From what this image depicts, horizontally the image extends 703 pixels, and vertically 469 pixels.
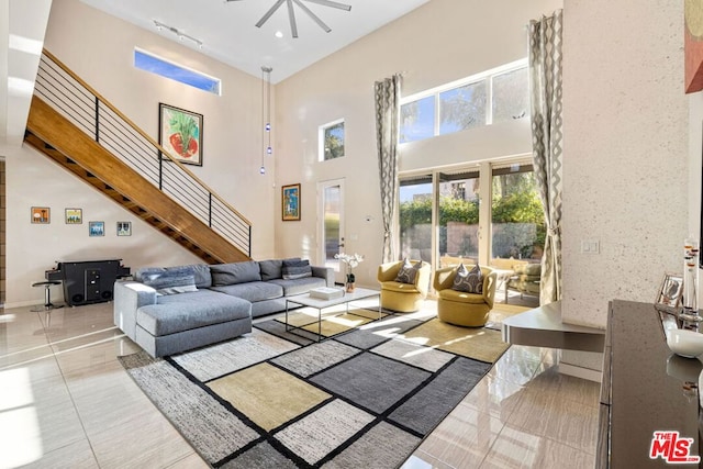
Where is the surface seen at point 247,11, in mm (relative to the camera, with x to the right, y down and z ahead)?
(-1910, -4104, 5801)

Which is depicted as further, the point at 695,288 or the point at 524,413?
the point at 524,413

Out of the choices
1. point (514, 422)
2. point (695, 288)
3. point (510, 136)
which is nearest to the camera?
point (695, 288)

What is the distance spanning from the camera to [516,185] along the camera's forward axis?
4.92 meters

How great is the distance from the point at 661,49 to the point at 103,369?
17.5 feet

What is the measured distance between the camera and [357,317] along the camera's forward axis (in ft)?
15.0

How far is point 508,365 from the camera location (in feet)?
10.00

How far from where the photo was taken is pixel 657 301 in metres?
2.03

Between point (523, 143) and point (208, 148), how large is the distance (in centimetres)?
659

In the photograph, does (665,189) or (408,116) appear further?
(408,116)

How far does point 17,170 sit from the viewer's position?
5.09 meters

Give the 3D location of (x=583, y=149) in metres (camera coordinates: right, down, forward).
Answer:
(2.00, -0.73, 2.72)

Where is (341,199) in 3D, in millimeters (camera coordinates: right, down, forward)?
(-240, -809, 7254)

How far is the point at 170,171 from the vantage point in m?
6.79

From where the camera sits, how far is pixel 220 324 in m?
3.52

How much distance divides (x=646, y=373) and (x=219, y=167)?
8115 millimetres

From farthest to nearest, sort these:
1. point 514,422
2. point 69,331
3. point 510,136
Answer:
point 510,136
point 69,331
point 514,422

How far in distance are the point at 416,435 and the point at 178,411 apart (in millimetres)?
1661

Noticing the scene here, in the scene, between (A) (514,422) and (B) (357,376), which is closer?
(A) (514,422)

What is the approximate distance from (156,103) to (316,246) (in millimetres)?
4583

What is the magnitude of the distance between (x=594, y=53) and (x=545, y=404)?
114 inches

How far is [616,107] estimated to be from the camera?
2.56m

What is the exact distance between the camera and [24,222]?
515cm
